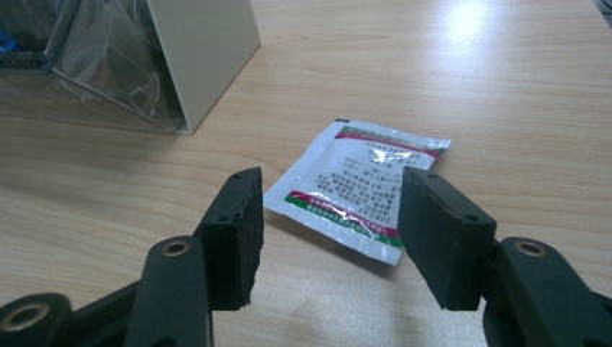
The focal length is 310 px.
From the lens, the spot at pixel (172, 15) is about 19 centimetres away.
From the viewpoint of this photo, the spot at pixel (516, 159) is 16 centimetres away.
The Euclidean distance from the spot at pixel (172, 15) to the spot at pixel (228, 114) measures 7 centimetres.
Relative to the camera, the spot at pixel (549, 276) sits at a depth of 6 centimetres.
From the lens, the spot at pixel (490, 281) is about 7 centimetres away.
